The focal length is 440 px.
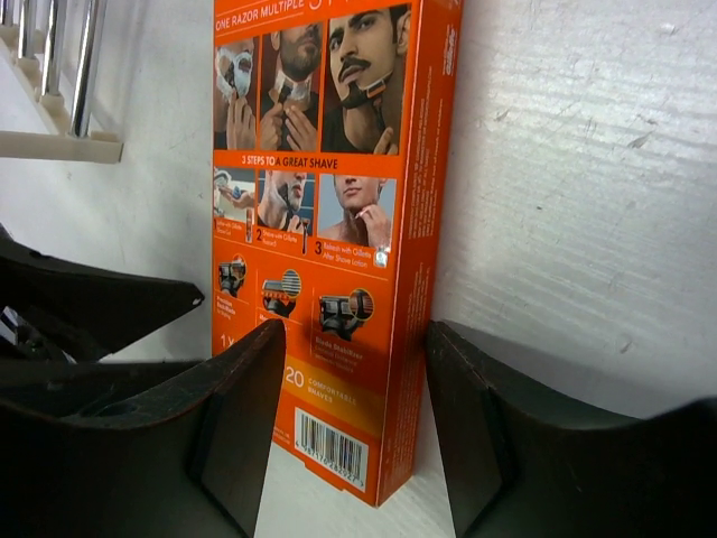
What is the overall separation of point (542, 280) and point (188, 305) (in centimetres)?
19.0

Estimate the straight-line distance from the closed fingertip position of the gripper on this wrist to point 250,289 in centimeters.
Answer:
4.5

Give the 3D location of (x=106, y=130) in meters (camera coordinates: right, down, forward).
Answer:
(-0.178, -0.098, 0.312)

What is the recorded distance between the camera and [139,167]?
285 millimetres

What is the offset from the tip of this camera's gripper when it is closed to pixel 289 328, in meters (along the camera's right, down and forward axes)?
(-0.021, 0.003, 0.009)

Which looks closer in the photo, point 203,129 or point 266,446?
point 266,446

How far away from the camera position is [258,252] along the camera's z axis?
0.17m

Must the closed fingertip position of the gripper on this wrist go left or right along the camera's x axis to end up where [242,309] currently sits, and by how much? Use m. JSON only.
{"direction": "left", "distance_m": 0.042}

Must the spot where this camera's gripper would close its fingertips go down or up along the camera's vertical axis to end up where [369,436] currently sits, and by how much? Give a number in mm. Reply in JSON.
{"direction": "down", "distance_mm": 35}

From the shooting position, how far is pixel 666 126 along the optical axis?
0.10 metres

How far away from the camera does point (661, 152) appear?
104 mm

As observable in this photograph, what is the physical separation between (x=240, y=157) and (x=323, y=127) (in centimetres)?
4.5

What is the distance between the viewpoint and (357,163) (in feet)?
0.43

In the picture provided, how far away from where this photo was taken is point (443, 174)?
0.14 m

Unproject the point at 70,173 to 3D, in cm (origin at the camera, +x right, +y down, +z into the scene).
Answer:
(-24.4, -8.0, 37.2)

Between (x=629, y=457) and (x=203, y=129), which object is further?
(x=203, y=129)

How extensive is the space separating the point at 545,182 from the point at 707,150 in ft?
0.12

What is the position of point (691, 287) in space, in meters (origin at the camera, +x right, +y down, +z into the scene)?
(0.080, 0.005, 0.104)

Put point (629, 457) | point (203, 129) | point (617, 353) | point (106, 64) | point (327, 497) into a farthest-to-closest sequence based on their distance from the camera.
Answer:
point (106, 64), point (203, 129), point (327, 497), point (617, 353), point (629, 457)

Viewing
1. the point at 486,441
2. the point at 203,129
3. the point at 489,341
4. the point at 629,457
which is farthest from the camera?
the point at 203,129

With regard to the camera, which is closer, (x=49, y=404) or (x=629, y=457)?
(x=629, y=457)

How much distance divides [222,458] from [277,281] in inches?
3.23

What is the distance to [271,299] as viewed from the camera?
0.16 meters

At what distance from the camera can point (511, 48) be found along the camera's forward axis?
0.407ft

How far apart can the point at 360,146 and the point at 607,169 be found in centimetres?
6.7

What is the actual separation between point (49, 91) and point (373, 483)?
33.4 centimetres

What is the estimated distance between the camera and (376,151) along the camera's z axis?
12.7 centimetres
